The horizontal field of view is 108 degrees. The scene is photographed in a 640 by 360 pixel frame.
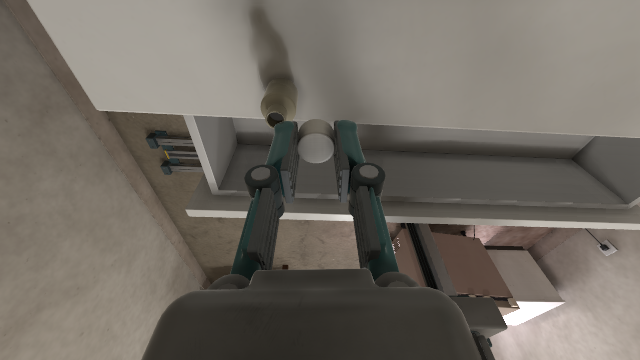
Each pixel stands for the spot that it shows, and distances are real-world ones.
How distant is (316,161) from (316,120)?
24 millimetres

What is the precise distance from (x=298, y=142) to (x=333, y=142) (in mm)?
20

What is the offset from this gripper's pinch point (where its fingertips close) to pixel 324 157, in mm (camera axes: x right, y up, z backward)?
(5, -3, -5)

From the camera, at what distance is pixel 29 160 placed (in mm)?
911

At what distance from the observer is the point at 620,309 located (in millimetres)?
1571

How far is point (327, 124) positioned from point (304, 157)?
2.4 cm

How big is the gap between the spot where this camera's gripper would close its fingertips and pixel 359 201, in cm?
5.1

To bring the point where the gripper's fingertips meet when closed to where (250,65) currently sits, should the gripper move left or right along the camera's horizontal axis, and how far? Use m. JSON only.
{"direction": "left", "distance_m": 0.054}

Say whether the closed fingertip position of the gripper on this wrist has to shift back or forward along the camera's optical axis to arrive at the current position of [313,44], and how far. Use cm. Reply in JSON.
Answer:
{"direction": "forward", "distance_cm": 4.2}

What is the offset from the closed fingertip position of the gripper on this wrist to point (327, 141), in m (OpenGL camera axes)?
(0.007, 0.006, 0.003)

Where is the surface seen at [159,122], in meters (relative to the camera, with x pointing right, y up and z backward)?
(-0.875, 0.314, -1.276)

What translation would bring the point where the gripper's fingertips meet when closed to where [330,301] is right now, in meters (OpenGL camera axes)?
(0.005, -0.043, 0.083)

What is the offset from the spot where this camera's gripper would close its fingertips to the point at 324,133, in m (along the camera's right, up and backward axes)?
(0.005, 0.010, 0.006)

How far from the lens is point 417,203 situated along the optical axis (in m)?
0.39

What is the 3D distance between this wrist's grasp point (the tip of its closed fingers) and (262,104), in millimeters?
71

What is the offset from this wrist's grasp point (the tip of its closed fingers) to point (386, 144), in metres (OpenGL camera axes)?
(0.133, 0.054, -0.325)

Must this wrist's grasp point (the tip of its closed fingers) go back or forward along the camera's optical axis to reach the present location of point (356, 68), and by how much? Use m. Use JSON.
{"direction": "forward", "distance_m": 0.055}

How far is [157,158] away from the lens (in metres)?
1.45

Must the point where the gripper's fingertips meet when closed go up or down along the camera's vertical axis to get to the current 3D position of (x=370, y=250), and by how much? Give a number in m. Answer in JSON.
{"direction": "down", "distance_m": 0.039}

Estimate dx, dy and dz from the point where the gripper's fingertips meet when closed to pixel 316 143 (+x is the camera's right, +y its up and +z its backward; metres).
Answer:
(0.000, 0.005, 0.002)
